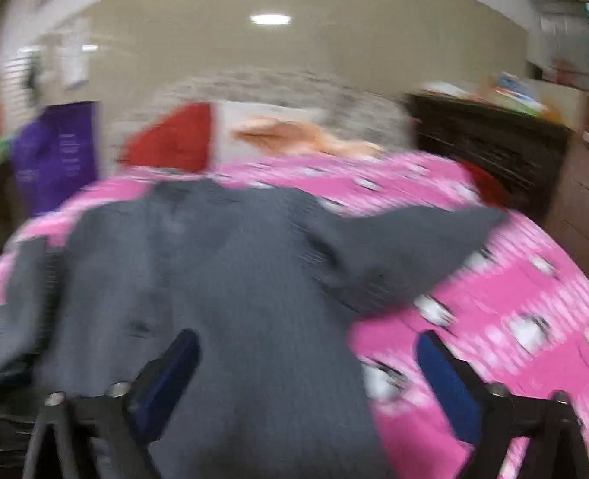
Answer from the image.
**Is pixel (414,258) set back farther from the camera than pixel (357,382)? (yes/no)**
yes

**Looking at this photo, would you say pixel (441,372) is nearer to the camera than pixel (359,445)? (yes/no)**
yes

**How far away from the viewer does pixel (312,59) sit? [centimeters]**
approx. 101.7 cm

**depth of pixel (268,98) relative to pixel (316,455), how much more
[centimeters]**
approx. 80.0 cm

